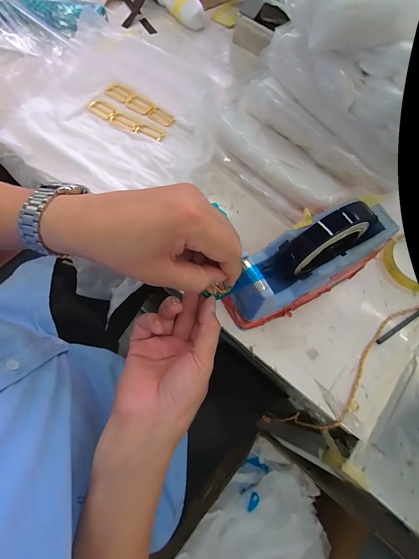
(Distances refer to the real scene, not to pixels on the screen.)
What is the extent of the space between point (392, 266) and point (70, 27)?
2.256ft

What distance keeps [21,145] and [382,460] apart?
2.006 feet

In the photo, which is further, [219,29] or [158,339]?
[219,29]

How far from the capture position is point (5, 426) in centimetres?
20.8

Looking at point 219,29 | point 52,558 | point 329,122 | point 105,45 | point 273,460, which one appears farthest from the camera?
point 273,460

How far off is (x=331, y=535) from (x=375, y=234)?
740 mm

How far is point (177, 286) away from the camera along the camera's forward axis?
0.24 m

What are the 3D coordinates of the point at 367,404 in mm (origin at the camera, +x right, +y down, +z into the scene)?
(182, 144, 325)

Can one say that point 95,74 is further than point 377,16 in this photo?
Yes

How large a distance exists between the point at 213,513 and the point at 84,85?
0.86 meters

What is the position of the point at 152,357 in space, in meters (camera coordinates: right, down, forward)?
(-0.059, 0.080, 0.292)

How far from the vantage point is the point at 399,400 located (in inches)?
12.85

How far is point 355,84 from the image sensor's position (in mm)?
267

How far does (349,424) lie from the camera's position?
12.49 inches

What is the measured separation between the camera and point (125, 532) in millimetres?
217

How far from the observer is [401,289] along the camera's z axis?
0.38 metres

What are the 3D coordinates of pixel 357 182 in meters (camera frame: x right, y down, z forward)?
(0.188, -0.123, 0.357)

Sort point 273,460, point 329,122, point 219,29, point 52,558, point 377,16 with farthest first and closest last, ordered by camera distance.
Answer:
point 273,460 → point 219,29 → point 329,122 → point 377,16 → point 52,558

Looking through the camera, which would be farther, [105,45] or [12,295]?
[105,45]

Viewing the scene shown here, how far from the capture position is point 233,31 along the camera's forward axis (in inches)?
23.34

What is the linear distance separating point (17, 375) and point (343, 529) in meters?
0.81

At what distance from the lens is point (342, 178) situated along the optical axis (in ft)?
1.21

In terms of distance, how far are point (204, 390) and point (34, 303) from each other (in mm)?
307
